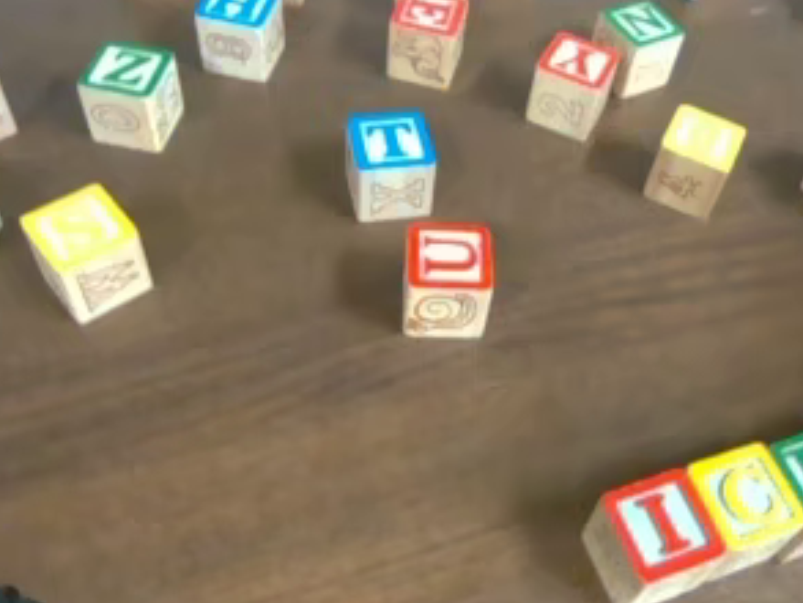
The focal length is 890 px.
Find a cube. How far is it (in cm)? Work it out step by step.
Pixel: (86, 245)
Opposite edges: (63, 199), (117, 307)
Span in the image = √((117 − 63)² + (307 − 199)²) = 121 px
Real span ≈ 4.2 cm
Distance = focal length × real span / span in the image = 890 × 4.2 / 121 = 30.9 cm
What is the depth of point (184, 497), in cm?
28.7
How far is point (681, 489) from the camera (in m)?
0.28
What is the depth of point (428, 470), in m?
0.30
